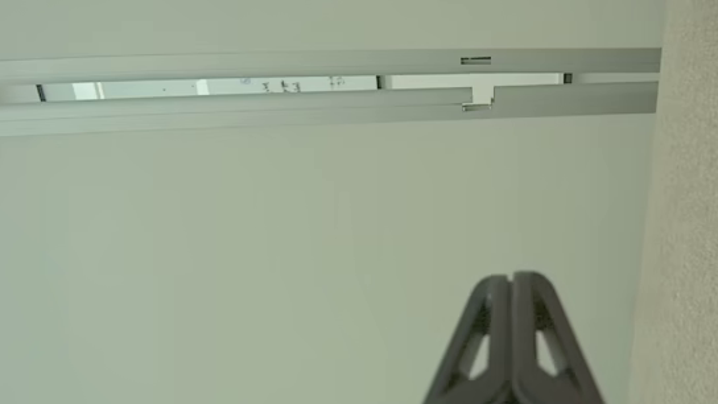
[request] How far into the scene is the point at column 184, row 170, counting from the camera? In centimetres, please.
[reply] 80.5 centimetres.
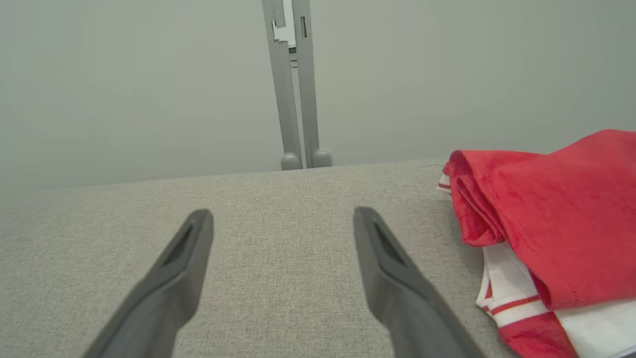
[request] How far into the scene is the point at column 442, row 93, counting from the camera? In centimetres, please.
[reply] 70.5 centimetres.
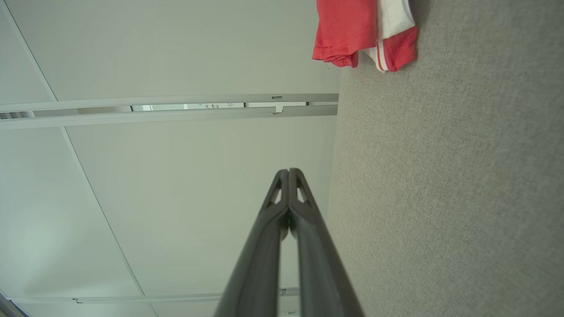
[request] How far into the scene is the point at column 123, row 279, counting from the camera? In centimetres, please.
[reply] 100.2 centimetres.
